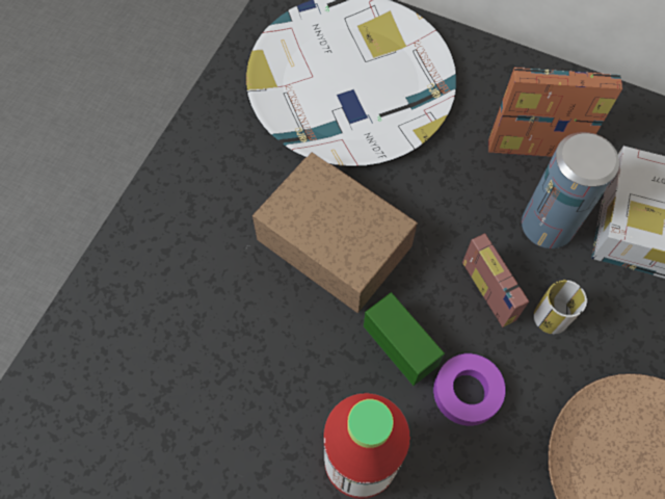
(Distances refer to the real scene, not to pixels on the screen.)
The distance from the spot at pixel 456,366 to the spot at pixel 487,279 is 0.09 metres.
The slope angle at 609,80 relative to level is 0°.
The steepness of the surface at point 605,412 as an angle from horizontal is 1°.
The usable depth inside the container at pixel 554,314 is 0.04 metres.
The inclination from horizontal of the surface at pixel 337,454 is 62°.
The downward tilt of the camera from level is 66°.
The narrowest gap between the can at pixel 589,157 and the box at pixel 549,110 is 0.06 metres.
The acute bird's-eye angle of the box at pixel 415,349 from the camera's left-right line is 52°.
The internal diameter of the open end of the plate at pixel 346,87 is 0.22 metres.
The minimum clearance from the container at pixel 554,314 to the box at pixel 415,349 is 0.10 metres.
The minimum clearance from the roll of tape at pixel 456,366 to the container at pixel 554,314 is 0.06 metres.
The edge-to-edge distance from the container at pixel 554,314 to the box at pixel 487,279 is 0.02 metres.
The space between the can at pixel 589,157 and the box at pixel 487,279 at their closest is 0.06 metres.
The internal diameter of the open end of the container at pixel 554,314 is 0.03 metres.
